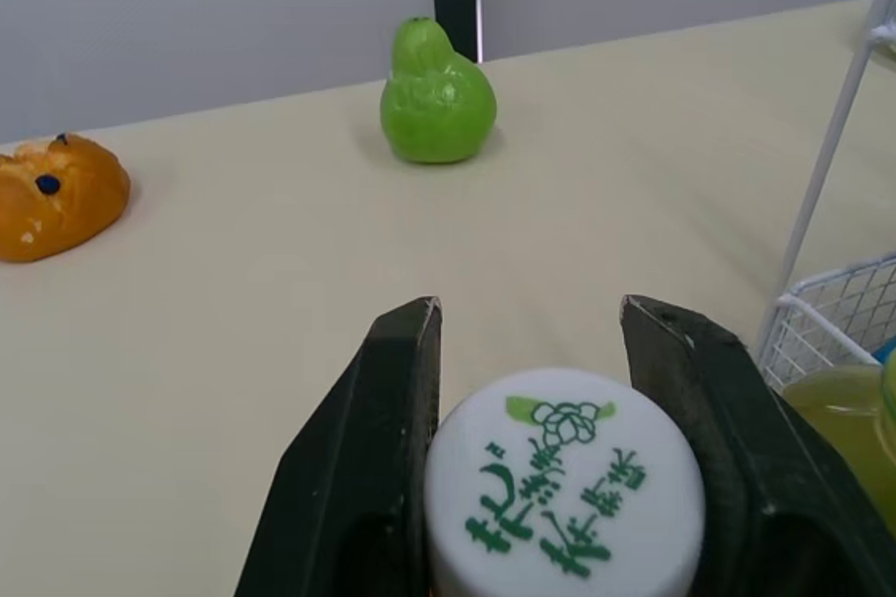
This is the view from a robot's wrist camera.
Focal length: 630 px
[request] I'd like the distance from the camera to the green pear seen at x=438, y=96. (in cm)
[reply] About 38.2 centimetres
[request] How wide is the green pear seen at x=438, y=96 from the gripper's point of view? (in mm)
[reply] About 69 millimetres
